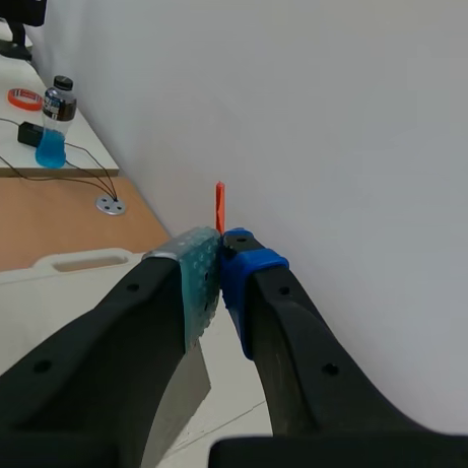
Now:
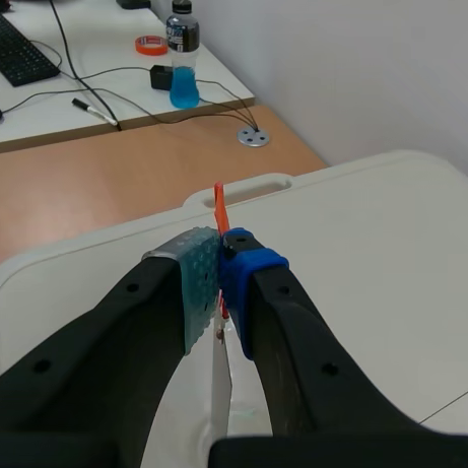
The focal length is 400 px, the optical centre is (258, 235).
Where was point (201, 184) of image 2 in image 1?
[54, 246]
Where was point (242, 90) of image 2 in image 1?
[108, 161]
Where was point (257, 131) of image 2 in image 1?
[115, 201]
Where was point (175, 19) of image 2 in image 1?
[54, 92]
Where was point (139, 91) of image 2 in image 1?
[3, 142]
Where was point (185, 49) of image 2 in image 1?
[59, 118]
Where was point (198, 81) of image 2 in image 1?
[67, 145]
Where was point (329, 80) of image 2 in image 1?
[182, 173]
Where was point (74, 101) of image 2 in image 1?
out of view
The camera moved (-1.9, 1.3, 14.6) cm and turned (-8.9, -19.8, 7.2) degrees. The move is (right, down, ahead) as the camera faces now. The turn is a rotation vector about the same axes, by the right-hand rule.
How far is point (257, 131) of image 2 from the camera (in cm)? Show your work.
Match in image 1: (115, 201)
Lens distortion: small
With the camera's turn undone = (115, 201) rotated by (8.9, 19.8, -7.2) degrees = (251, 150)
Shift in y = 150 - 131 = 19 px
Pixels from centre = 150 - 235 = -85 px
Depth = (focal length * move down - pixels from centre * move ahead) / shift = (400 * 1.3 - (-85) * 14.6) / 19 = (520 - (-1241)) / 19 = 1761 / 19 = 92.7 cm
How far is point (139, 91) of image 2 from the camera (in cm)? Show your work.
Match in image 1: (3, 142)
Lens distortion: too large to triangulate
Estimated depth ≈ 94.8 cm
